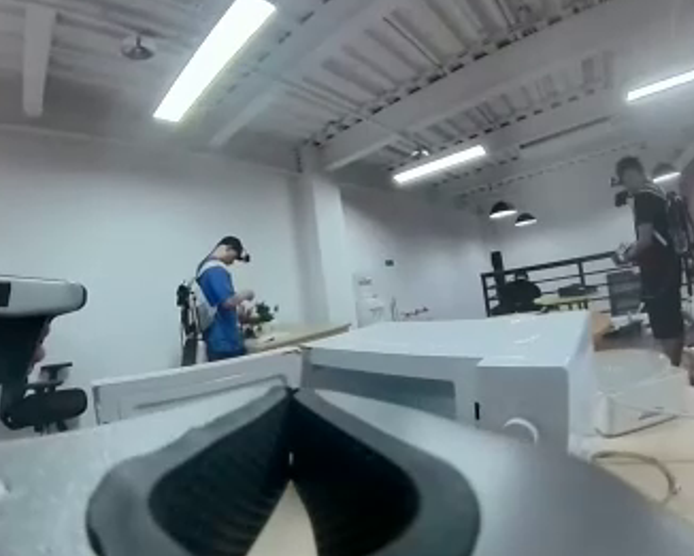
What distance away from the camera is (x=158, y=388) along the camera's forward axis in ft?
1.324

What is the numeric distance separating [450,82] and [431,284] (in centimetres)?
367.0

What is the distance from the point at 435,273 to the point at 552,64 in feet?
13.064

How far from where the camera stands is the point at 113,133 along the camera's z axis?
2.213 meters

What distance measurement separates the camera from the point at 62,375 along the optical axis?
1.818 metres

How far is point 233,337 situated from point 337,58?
2392 mm

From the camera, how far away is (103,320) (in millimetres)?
2155

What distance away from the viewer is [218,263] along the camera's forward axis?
219.3cm

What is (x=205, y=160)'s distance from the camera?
2.939 m

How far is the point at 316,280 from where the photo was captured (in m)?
3.840

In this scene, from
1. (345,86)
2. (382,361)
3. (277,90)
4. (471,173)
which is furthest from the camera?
(471,173)

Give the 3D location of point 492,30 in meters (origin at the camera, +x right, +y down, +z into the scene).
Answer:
(1.308, -1.998, 2.178)

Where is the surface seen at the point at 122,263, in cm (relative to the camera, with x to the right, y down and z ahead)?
(-188.0, -8.7, 230.2)

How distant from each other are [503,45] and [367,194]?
288.3cm

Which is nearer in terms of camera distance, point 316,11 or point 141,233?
point 316,11

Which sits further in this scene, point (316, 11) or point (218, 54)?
point (316, 11)

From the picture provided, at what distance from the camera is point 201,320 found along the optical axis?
6.877ft

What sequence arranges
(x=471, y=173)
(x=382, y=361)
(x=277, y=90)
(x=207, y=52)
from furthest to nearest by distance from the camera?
(x=471, y=173)
(x=277, y=90)
(x=207, y=52)
(x=382, y=361)

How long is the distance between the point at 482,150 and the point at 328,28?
92.14 inches

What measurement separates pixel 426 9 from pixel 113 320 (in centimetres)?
346.2

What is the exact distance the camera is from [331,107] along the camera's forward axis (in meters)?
3.117

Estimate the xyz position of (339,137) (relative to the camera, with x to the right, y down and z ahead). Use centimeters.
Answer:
(-5.7, -173.4, 375.5)

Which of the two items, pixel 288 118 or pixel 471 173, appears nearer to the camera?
pixel 288 118
